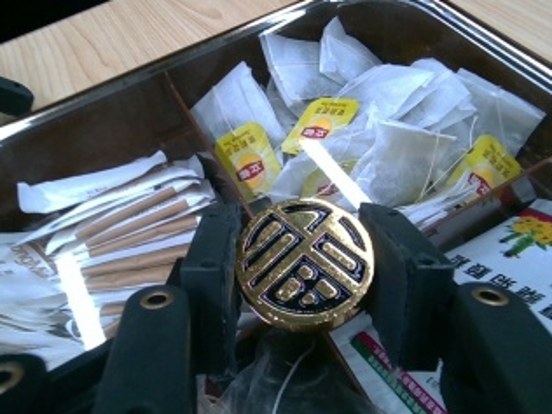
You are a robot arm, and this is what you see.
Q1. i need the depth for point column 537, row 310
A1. 11.2 cm

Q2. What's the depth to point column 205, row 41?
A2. 17.6 cm

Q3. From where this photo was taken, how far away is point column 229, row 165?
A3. 17.0 cm

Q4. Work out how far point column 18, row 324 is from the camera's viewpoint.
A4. 11.8 cm

